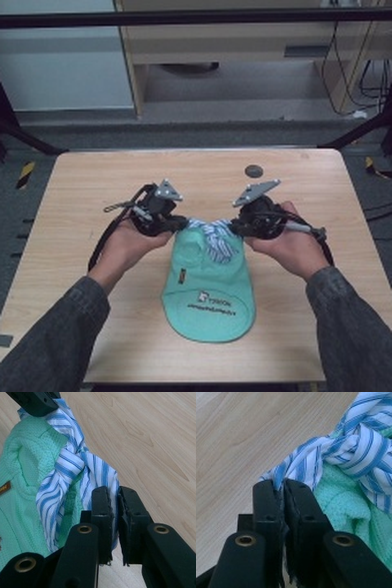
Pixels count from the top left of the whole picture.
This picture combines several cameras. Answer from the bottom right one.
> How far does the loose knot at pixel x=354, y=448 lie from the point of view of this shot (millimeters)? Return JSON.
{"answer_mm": 103}
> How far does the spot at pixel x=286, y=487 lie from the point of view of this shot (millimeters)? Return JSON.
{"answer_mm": 94}
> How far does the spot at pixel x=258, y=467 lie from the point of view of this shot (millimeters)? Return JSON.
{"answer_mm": 225}
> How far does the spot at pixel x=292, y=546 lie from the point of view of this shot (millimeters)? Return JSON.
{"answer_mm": 83}
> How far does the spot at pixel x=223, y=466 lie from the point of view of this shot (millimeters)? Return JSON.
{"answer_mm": 221}
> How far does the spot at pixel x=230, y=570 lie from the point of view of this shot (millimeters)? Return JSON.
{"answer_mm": 58}
